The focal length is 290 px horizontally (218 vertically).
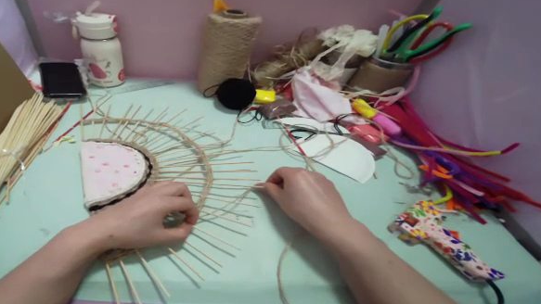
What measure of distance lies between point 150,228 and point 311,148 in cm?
34.0

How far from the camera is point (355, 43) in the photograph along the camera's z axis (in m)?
0.64

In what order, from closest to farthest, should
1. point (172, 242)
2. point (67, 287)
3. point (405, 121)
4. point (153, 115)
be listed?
1. point (67, 287)
2. point (172, 242)
3. point (153, 115)
4. point (405, 121)

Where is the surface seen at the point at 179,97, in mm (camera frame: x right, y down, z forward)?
(-189, -155, 600)

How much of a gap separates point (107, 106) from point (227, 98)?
1.311 feet

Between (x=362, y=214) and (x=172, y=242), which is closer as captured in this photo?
(x=172, y=242)

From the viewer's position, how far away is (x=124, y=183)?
35.4 centimetres

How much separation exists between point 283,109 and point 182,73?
0.847 ft

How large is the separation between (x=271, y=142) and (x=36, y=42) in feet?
1.88

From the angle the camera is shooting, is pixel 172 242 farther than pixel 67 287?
Yes

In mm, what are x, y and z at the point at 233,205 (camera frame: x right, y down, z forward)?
(-50, 97, 395)

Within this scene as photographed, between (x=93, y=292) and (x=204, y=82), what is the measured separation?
530mm

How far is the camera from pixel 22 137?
360mm

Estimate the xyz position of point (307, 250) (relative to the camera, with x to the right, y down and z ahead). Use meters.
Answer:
(0.040, 0.154, 0.367)

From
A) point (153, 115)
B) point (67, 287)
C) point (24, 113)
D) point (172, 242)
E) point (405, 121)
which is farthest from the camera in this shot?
point (405, 121)

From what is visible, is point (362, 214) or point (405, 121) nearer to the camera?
point (362, 214)

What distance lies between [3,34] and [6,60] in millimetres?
106

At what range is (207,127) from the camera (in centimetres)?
53.2

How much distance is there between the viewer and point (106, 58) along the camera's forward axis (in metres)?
0.53

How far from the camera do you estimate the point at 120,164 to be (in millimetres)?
382

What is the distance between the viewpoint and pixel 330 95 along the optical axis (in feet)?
2.05

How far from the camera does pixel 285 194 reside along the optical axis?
1.255 feet

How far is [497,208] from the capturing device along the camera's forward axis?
513 mm
